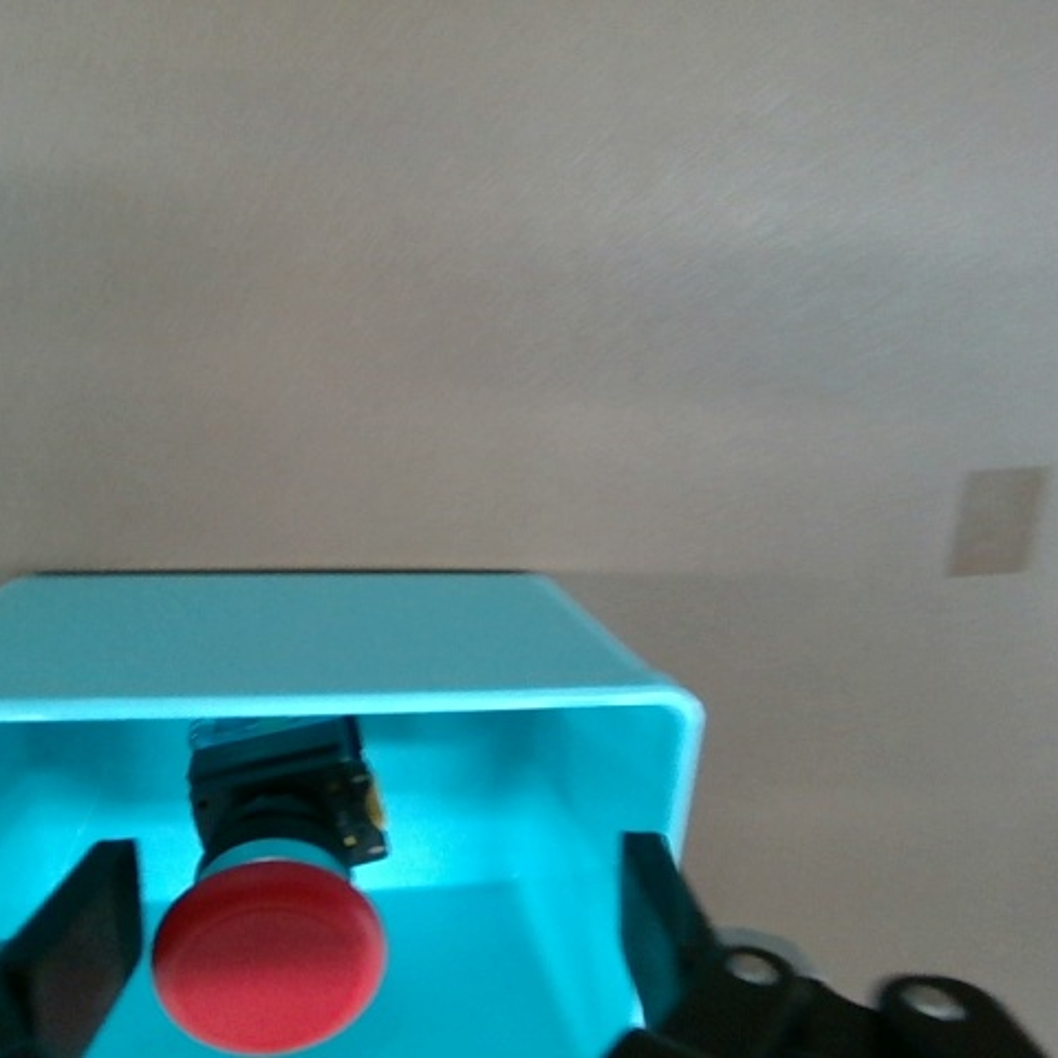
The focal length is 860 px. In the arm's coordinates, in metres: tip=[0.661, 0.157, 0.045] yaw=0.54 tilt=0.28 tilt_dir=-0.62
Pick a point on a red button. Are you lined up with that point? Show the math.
Red button: at (272, 948)
Spot straight below the gripper: (385, 861)
Error right in the image ≈ -0.019 m
Error up in the image ≈ 0.005 m (measured in the arm's xy plane; from this camera angle, the point appears below the landing spot)
Image right, in the arm's axes = (cos(yaw), sin(yaw)) = (cos(0.54), sin(0.54)) = (0.858, 0.514)
Image up, in the arm's axes = (-sin(yaw), cos(yaw)) = (-0.514, 0.858)
Move = error right × image right + error up × image up = -0.019 × (0.858, 0.514) + 0.005 × (-0.514, 0.858) = (-0.019, -0.005) m
Target = tip + move = (0.661, 0.157) + (-0.019, -0.005) = (0.642, 0.152) m
Length of the move = √((-0.019)² + (-0.005)²) = 0.01965 m
Lined up (within 0.02 m)? 0.01965 < 0.02, so yes
